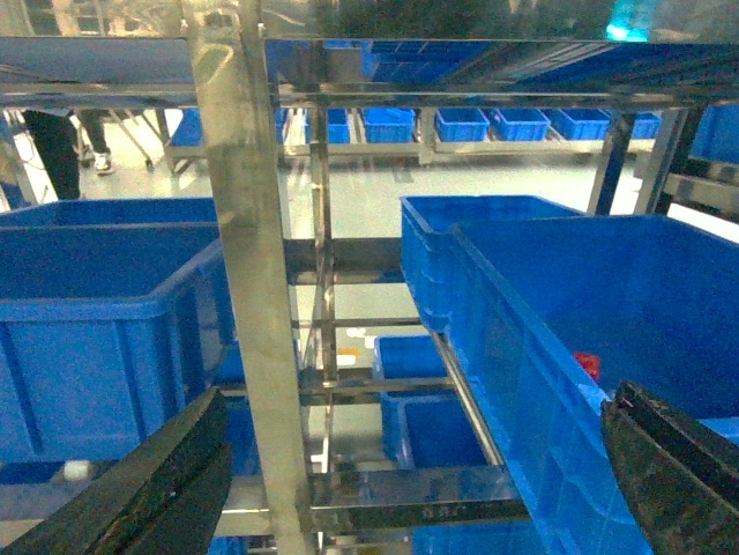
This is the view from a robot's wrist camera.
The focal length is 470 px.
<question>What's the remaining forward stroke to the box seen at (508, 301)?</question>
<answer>about 282 millimeters</answer>
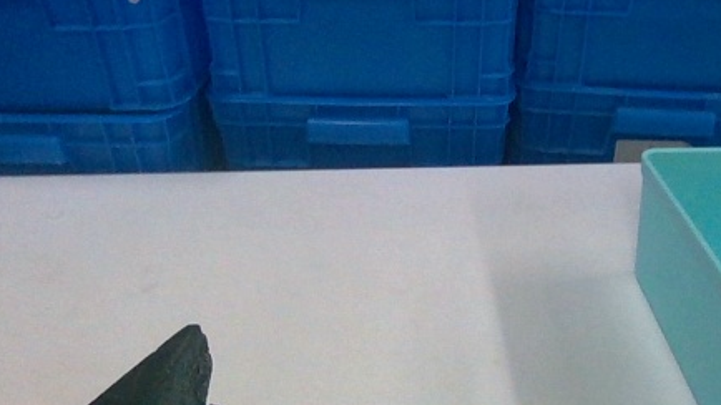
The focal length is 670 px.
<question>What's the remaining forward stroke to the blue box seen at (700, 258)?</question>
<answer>about 226 millimeters</answer>
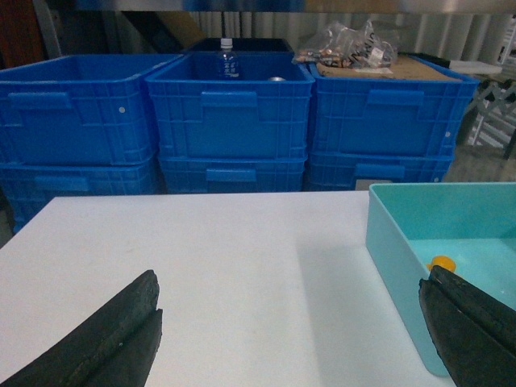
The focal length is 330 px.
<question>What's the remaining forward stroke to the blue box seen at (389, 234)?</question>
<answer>about 248 millimeters</answer>
